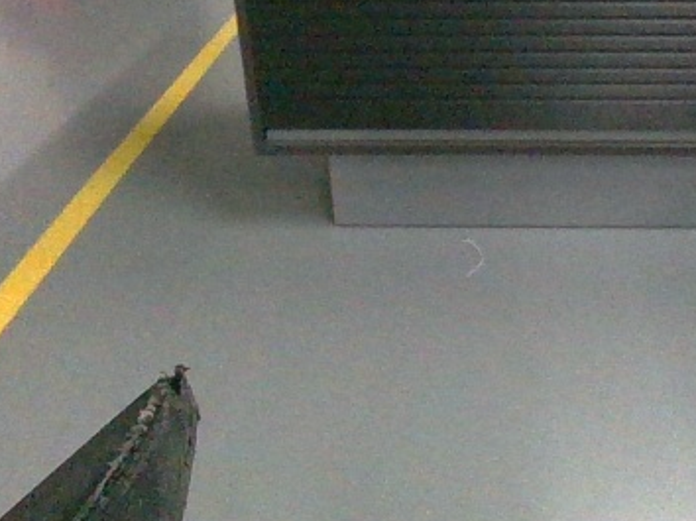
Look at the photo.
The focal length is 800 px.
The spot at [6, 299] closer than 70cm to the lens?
no
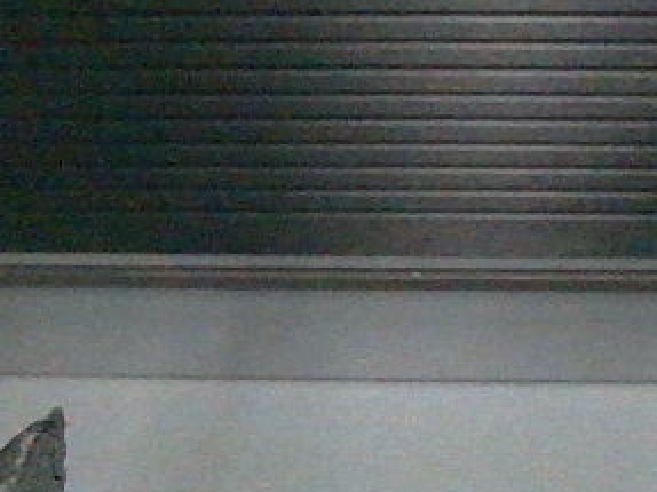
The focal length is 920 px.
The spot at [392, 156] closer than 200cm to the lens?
yes
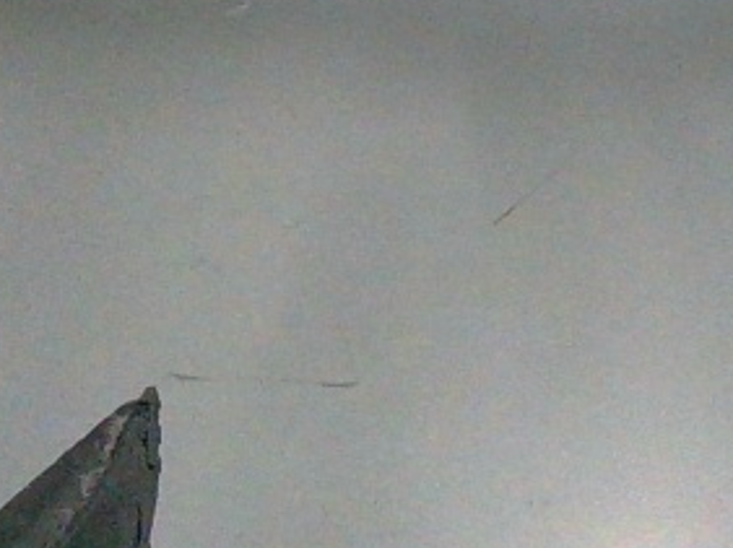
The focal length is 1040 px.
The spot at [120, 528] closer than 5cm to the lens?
no
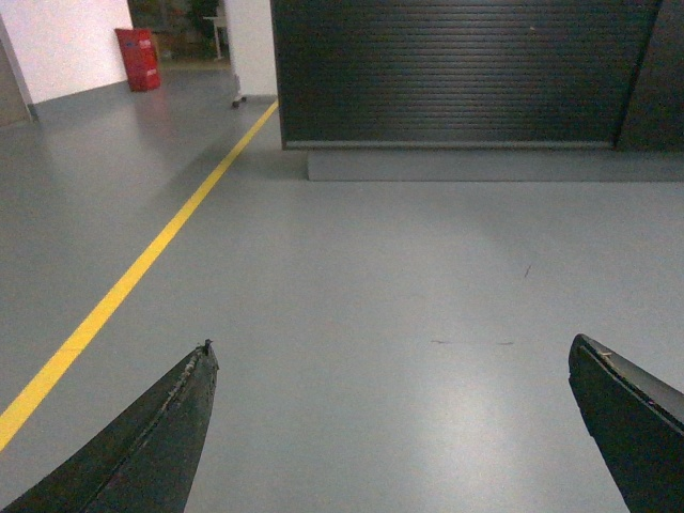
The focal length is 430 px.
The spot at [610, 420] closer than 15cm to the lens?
yes
